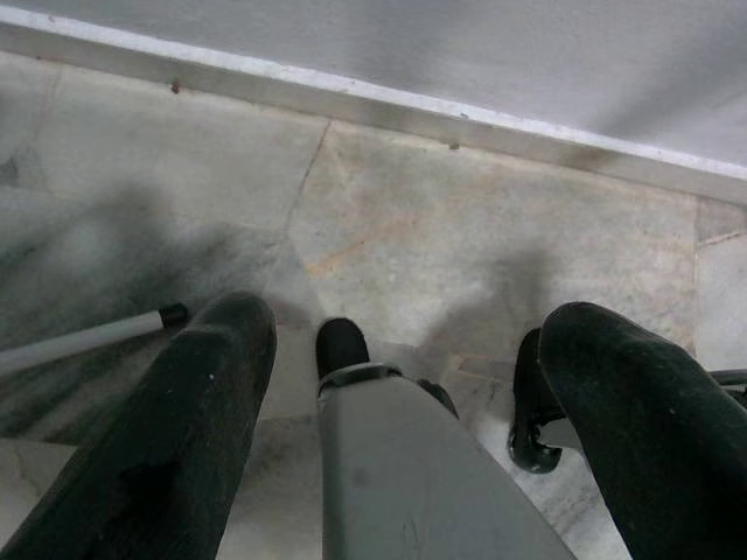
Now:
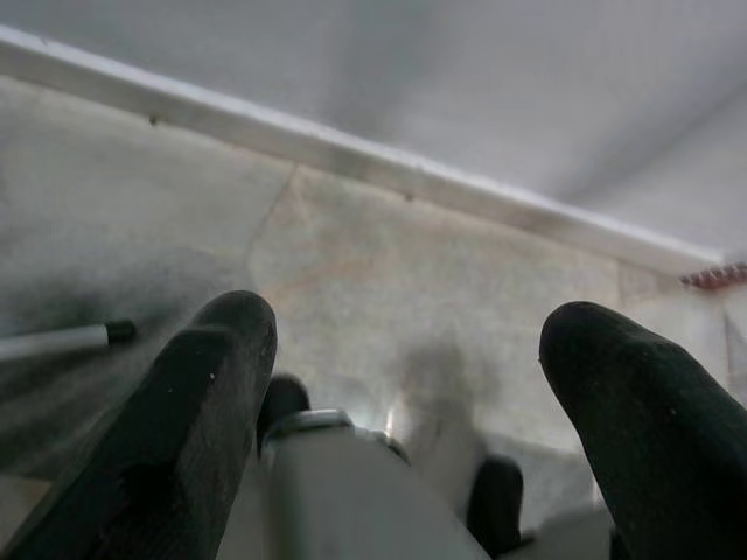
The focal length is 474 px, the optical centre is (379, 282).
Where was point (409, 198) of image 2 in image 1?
[454, 147]
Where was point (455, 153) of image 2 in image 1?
[505, 98]
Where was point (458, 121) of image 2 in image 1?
[506, 66]
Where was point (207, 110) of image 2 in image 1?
[227, 74]
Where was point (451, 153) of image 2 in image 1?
[499, 98]
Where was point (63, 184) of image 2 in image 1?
[98, 168]
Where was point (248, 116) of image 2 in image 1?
[271, 77]
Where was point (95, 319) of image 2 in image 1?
[148, 303]
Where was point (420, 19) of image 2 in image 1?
out of view
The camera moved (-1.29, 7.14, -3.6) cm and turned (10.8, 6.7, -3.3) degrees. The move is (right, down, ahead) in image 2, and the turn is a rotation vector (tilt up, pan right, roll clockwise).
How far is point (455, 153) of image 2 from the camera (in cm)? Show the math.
In image 1: (505, 98)
Lens distortion: small
Without the rotation = (505, 98) rotated by (-10.8, -6.7, 3.3) degrees = (449, 203)
Disparity in y = 203 - 153 = 50 px
Pixels from centre = 203 - 282 = -79 px
Depth = (focal length * move down - pixels from centre * move ahead) / disparity = (474 * 7.14 - (-79) * (-3.6)) / 50 = (3384.36 - 284.4) / 50 = 3099.96 / 50 = 62.0 cm
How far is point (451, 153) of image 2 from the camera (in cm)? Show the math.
In image 1: (499, 98)
Lens distortion: small
Without the rotation = (499, 98) rotated by (-10.8, -6.7, 3.3) degrees = (444, 203)
Disparity in y = 203 - 153 = 50 px
Pixels from centre = 203 - 282 = -79 px
Depth = (focal length * move down - pixels from centre * move ahead) / disparity = (474 * 7.14 - (-79) * (-3.6)) / 50 = (3384.36 - 284.4) / 50 = 3099.96 / 50 = 62.0 cm
